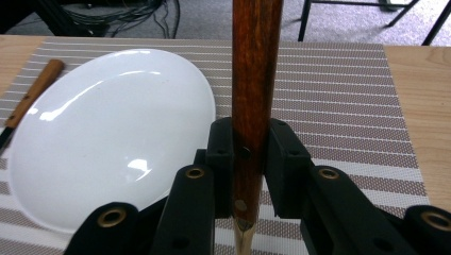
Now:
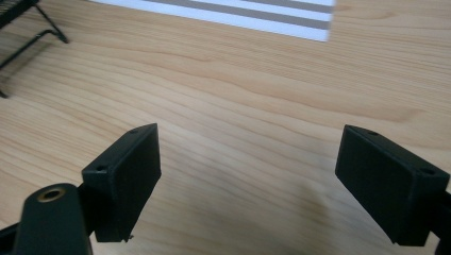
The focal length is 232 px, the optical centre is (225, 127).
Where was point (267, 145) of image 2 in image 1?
out of view
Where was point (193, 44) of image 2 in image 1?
out of view
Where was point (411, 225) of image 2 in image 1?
on the gripper
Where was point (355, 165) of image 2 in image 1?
on the gripper
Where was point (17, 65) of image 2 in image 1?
out of view
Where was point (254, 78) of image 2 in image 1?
out of view
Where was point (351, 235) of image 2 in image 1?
out of view
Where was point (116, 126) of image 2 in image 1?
out of view
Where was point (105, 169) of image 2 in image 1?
on the gripper
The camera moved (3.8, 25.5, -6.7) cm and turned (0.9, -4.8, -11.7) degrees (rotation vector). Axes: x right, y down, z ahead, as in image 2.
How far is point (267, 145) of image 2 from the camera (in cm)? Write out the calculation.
Same point in image 1: out of view, so can't triangulate
Depth by eye ≈ 13.0 cm
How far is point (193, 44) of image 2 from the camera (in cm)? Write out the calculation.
Same point in image 1: out of view, so can't triangulate
Depth by eye ≈ 18.1 cm
